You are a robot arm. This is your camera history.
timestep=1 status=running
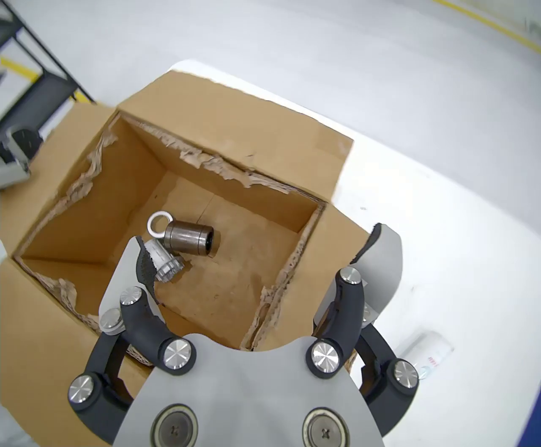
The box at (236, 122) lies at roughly 10 inches from the camera.
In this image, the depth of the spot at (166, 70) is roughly 57 inches.
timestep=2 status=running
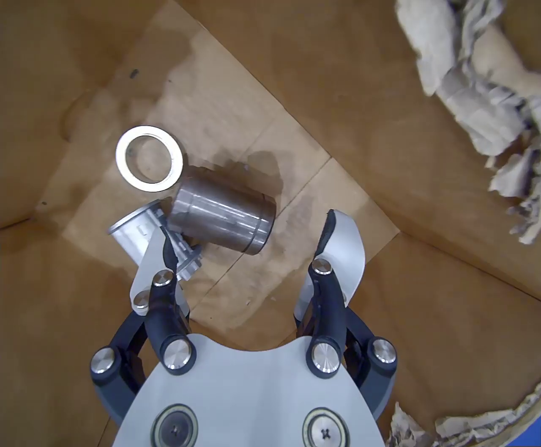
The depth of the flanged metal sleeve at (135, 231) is 6 inches.
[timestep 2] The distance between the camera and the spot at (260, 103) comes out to 6 inches.
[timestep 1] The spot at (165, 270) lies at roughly 13 inches from the camera.
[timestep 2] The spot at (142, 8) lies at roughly 5 inches from the camera.
